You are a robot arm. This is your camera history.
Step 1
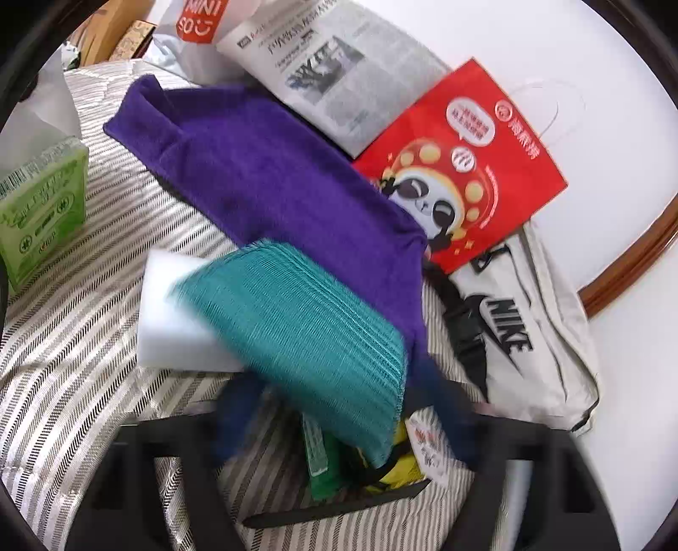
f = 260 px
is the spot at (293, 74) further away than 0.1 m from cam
yes
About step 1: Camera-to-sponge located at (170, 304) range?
From where the picture was taken, the sponge located at (170, 304) is about 0.088 m away.
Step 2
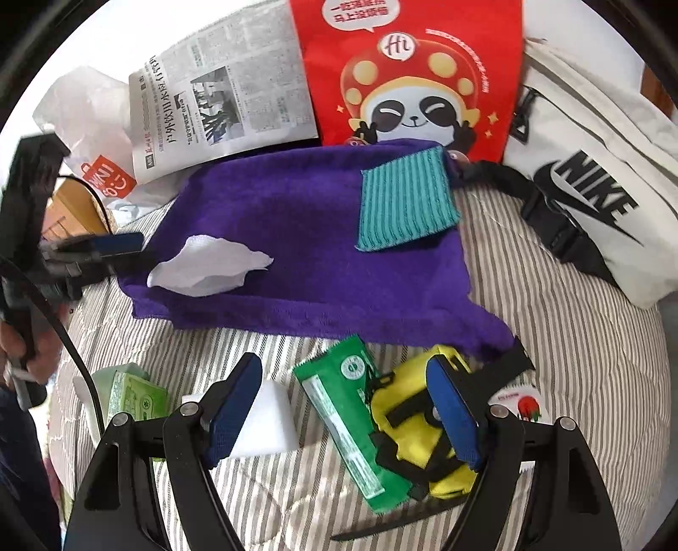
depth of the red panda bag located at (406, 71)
The distance between the lens and the red panda bag located at (406, 71) is 0.190 m.
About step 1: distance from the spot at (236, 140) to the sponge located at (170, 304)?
The Euclidean distance from the spot at (236, 140) to the sponge located at (170, 304) measures 0.238 m.
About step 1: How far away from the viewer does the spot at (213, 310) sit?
The distance from the camera to the spot at (213, 310) is 0.093 m.
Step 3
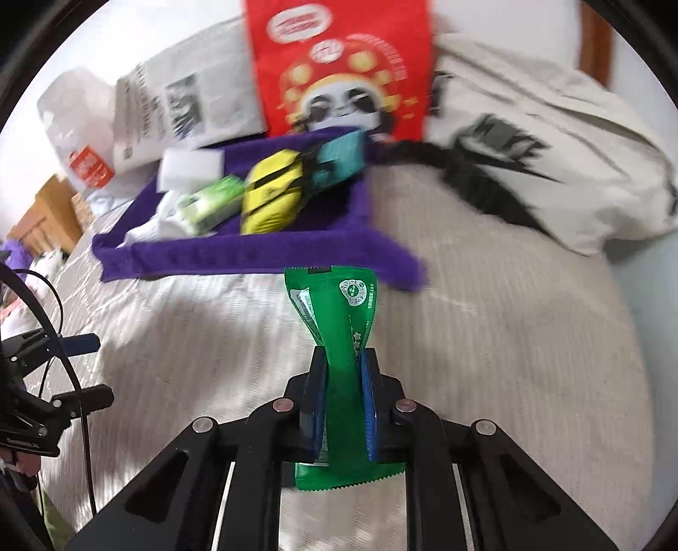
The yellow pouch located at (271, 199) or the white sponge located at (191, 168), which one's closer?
Between the white sponge located at (191, 168) and the yellow pouch located at (271, 199), the one closer to the camera is the yellow pouch.
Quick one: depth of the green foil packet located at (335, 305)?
The z-distance from the camera to the green foil packet located at (335, 305) is 0.129 m.
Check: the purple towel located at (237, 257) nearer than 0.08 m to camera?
no
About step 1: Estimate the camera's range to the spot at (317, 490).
Seen from the camera, the spot at (317, 490) lies at a depth of 0.108 m.
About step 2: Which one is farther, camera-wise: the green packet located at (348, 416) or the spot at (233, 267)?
Checking the green packet located at (348, 416) against the spot at (233, 267), the farther from the camera turns out to be the spot at (233, 267).
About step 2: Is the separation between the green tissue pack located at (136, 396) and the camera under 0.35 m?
yes
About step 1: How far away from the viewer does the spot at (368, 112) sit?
The photo places the spot at (368, 112) at a depth of 0.293 m.
